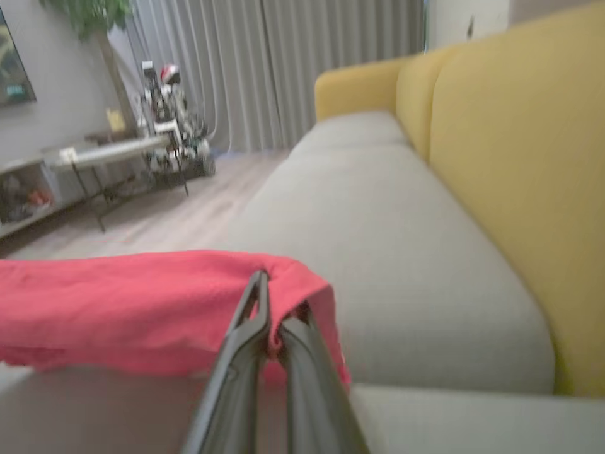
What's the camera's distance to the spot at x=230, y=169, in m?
About 2.80 m.
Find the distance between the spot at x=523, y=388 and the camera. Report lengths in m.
About 0.40 m.
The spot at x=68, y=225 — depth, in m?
About 2.11 m.
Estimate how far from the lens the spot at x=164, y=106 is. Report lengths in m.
About 2.43 m.
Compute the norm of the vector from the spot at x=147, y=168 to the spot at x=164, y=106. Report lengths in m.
About 0.53 m.
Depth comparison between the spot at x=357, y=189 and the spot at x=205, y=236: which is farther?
The spot at x=205, y=236.
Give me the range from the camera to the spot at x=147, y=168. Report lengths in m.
About 2.55 m.
